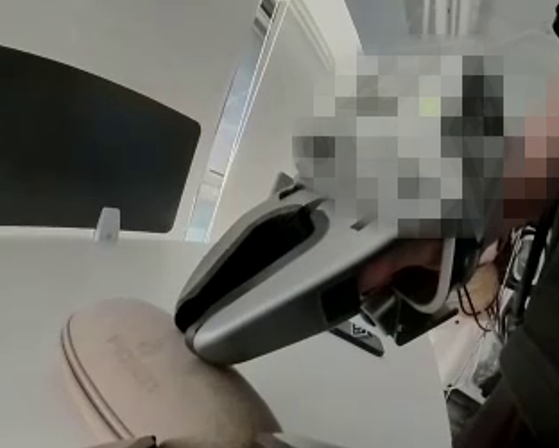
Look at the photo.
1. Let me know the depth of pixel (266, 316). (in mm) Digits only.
100
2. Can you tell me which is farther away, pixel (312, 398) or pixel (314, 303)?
pixel (312, 398)
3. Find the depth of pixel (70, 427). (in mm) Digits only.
82
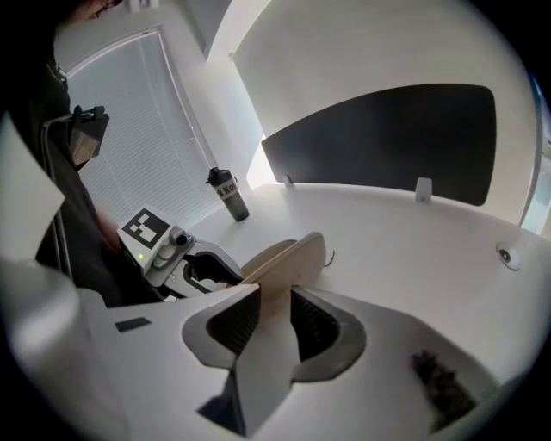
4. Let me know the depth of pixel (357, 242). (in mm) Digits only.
219
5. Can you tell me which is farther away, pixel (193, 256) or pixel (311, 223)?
pixel (311, 223)
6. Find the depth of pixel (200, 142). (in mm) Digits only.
657
